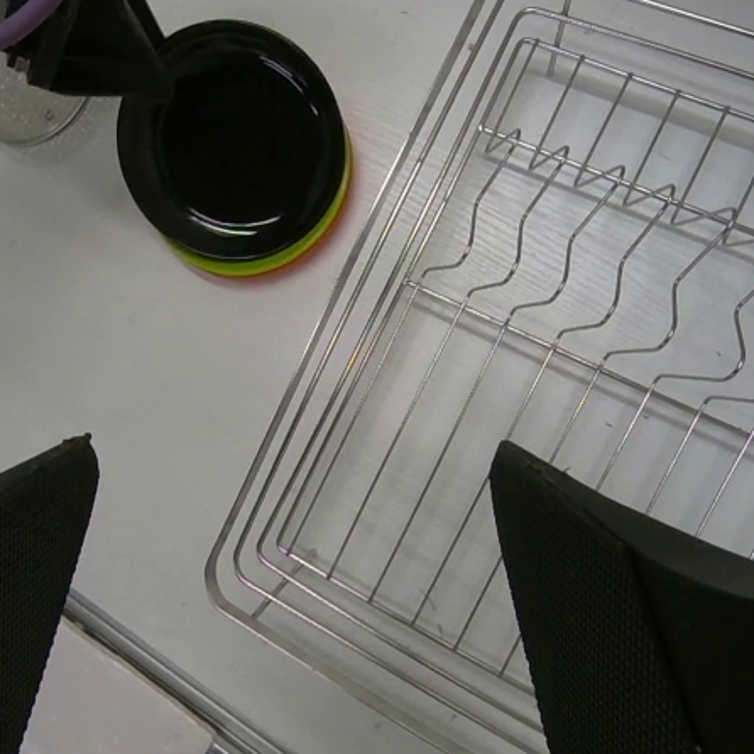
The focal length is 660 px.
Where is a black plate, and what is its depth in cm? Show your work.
Pixel: (235, 166)
Edges: (166, 236), (302, 51)
Size in the image = sqrt((302 - 166)^2 + (236 - 51)^2) = 230 px
Real size ≈ 15.2 cm
Distance from the camera = focal length * real size / size in the image = 660 * 15.2 / 230 = 43.6 cm
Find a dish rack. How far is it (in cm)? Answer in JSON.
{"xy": [602, 273], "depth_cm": 41.7}
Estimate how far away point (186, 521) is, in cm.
48.1
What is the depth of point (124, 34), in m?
0.352
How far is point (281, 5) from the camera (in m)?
0.479
